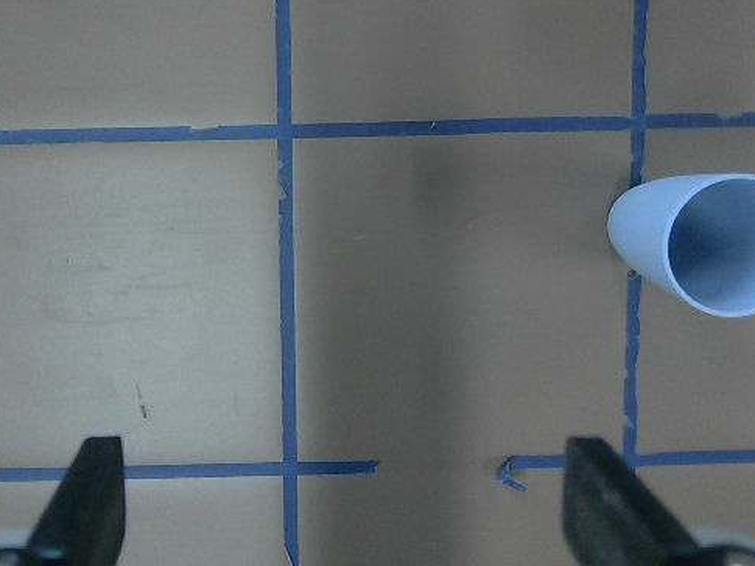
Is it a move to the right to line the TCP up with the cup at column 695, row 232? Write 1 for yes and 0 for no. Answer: 1
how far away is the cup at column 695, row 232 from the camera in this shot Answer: Relative to the camera, the cup at column 695, row 232 sits at a depth of 0.486 m.
